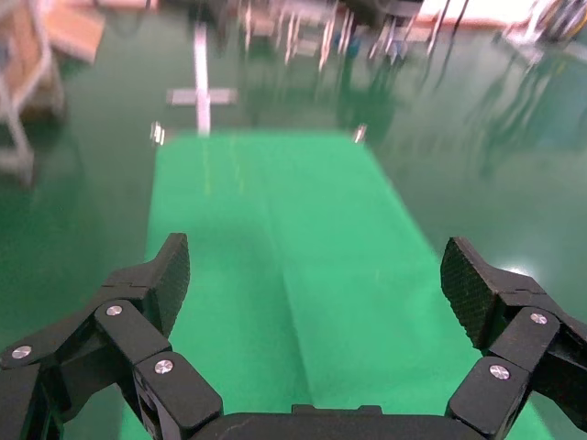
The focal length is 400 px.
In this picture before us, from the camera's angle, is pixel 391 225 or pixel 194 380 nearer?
pixel 194 380

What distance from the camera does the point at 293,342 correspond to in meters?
0.663

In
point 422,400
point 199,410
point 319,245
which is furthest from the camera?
point 319,245

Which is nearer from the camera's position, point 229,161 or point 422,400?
point 422,400

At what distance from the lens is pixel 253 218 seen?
89.8 centimetres

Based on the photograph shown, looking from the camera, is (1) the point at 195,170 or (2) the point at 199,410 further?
(1) the point at 195,170

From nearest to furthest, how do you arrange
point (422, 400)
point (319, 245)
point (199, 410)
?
point (199, 410) → point (422, 400) → point (319, 245)

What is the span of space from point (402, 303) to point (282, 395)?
0.271 m

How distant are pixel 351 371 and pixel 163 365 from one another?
1.939ft

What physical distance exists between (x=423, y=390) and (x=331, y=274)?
264mm

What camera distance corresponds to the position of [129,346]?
0.282ft

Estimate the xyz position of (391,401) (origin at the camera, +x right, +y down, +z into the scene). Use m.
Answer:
(0.144, 0.268, 0.583)

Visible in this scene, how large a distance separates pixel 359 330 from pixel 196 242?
0.381 meters

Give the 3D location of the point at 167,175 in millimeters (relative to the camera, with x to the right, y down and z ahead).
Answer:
(-320, -113, 1017)

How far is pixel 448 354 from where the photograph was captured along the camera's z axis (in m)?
0.641

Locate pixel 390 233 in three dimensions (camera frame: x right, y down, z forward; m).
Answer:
(0.208, 0.029, 0.862)

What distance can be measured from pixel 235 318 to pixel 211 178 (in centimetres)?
42.9

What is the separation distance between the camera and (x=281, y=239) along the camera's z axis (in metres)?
0.848

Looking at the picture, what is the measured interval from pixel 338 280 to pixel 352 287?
0.099 feet

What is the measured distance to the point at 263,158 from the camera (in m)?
1.079

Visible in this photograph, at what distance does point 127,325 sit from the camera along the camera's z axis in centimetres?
9.2

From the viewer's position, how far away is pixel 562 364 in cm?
9.0

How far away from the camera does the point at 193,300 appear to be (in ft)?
2.389
